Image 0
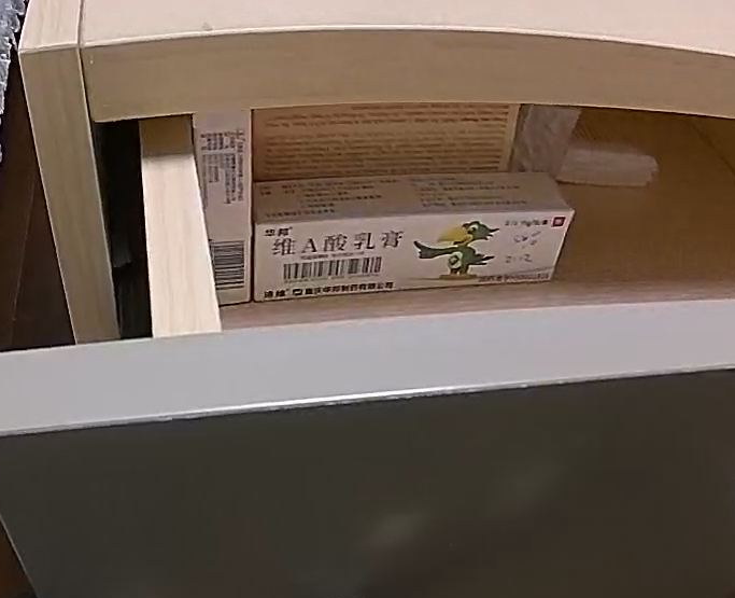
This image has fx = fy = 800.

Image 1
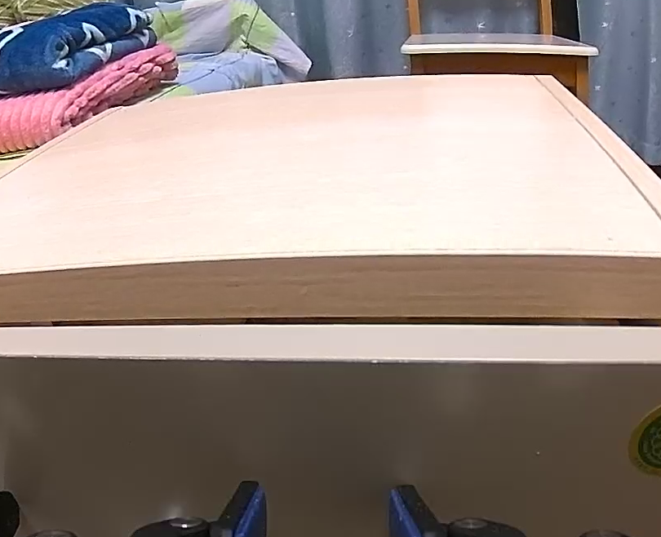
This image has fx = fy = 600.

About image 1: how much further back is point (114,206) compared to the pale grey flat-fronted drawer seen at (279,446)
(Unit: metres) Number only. 0.124
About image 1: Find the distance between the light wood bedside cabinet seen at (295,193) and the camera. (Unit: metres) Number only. 0.253
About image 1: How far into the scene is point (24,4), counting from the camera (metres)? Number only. 1.134
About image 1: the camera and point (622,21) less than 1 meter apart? no
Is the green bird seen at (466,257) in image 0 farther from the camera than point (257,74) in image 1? no
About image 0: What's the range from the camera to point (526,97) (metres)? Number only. 0.221
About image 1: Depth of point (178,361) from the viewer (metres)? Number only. 0.140
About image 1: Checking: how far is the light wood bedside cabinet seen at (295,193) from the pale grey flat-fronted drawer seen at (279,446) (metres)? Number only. 0.130
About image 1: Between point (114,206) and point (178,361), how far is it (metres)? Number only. 0.154
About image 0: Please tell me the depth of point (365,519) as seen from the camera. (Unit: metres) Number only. 0.126
